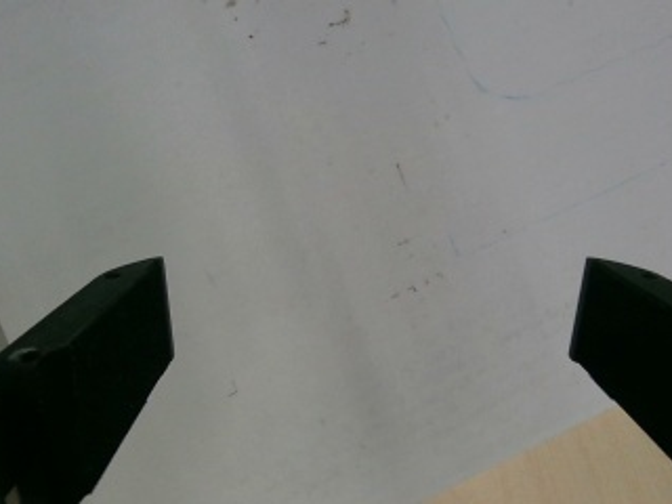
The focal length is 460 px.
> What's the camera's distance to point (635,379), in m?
About 0.083 metres.
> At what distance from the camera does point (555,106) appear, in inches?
About 11.0 inches.
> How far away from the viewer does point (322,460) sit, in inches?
About 10.1 inches.
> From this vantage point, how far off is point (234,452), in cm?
About 25.3 centimetres.
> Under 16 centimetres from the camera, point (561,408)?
No.
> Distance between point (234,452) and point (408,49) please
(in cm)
About 25.4 centimetres.
